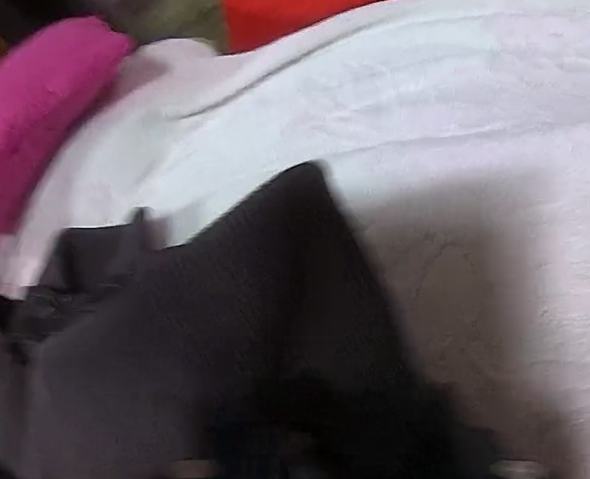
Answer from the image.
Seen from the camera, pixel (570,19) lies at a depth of 20.5 cm.
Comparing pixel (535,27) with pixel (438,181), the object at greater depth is pixel (535,27).
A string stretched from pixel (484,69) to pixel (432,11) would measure 10.8 cm.
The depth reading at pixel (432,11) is 28.2 cm.
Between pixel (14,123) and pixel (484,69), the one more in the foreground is pixel (484,69).
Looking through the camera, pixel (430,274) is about 15.3 cm away.
